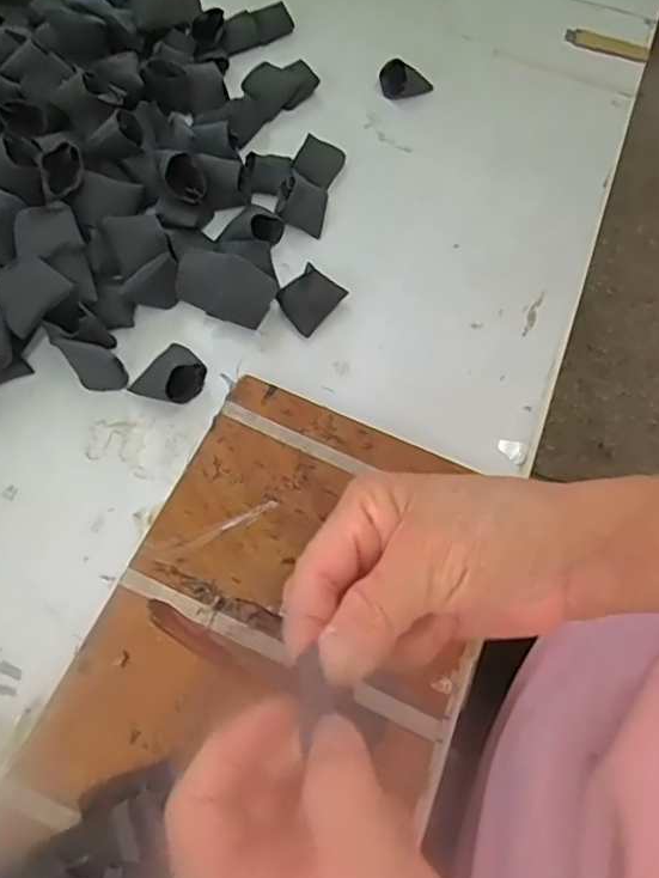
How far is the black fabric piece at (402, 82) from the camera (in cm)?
56.9
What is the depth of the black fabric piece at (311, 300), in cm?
45.0
